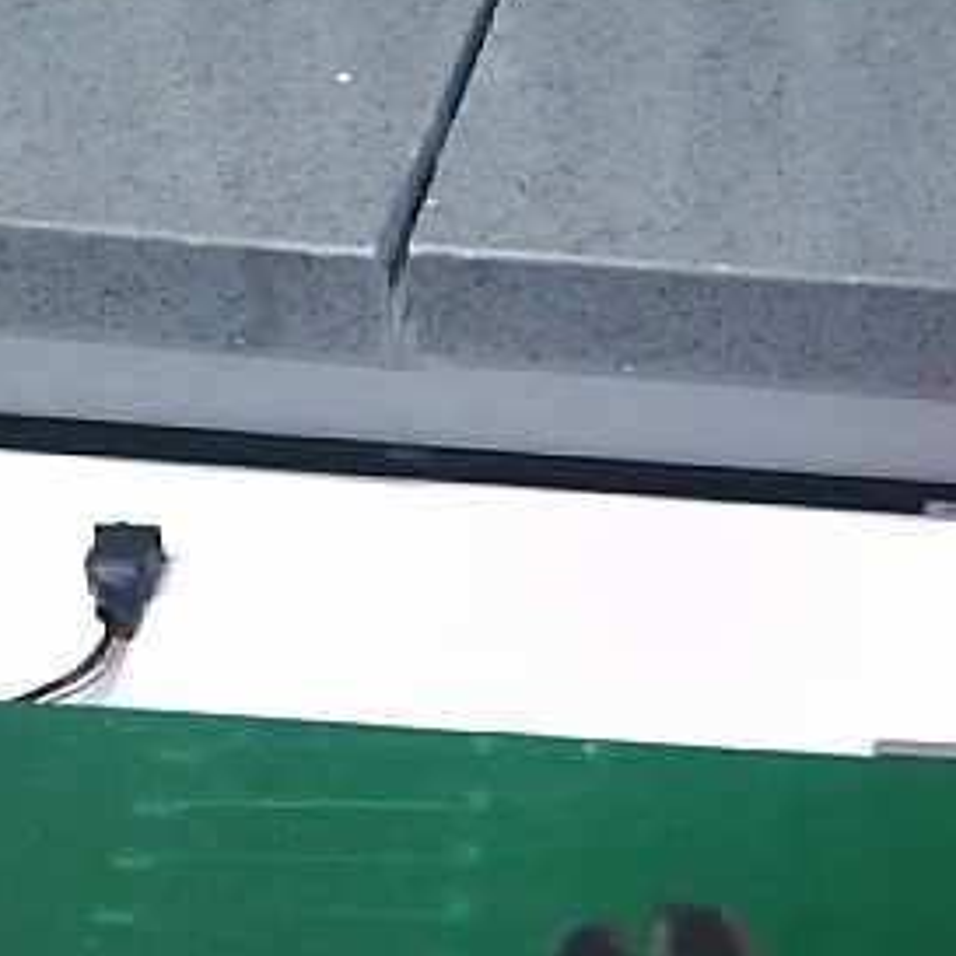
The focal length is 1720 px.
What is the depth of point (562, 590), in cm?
54.8
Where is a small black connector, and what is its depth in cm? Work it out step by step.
Position in the image: (127, 555)
Opposite edges: (106, 629), (137, 526)
Apparent span = √((137 - 106)² + (629 - 526)²) = 108 px
Actual span ≈ 3.5 cm
Distance = focal length · actual span / apparent span = 1720 · 3.5 / 108 = 55.7 cm
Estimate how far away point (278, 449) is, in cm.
59.4
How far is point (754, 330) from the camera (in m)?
0.53
